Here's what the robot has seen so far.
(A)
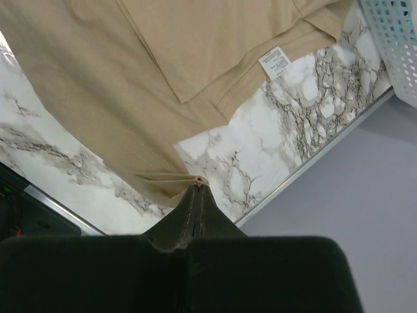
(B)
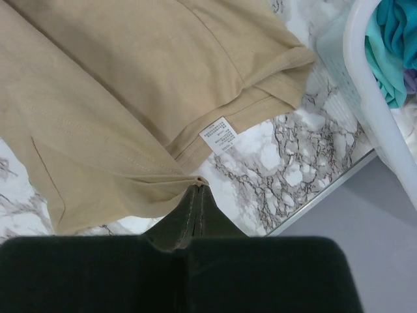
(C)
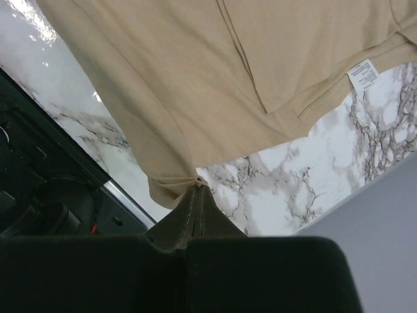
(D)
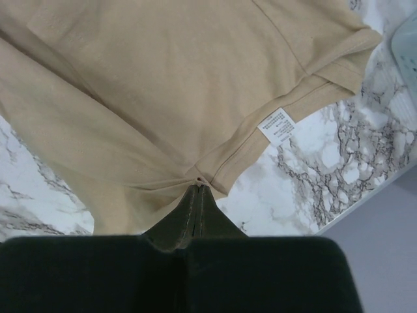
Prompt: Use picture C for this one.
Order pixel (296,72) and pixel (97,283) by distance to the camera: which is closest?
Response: pixel (97,283)

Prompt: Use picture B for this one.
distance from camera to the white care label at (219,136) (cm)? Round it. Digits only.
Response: 26

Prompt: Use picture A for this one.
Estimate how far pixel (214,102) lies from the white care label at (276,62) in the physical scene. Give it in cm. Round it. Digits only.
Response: 9

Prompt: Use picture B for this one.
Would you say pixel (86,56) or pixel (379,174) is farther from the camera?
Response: pixel (379,174)

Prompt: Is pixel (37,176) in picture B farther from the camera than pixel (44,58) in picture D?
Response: Yes

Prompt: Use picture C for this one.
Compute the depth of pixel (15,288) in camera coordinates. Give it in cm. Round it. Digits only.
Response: 3

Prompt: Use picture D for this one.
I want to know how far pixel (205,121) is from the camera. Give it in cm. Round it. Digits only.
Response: 24

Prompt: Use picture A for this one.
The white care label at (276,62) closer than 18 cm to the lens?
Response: No

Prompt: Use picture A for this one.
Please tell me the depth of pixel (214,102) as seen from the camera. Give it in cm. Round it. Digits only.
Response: 30

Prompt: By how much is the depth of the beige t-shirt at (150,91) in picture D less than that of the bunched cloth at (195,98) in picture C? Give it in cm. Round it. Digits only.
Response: 3

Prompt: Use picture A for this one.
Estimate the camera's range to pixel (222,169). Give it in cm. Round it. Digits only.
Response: 35

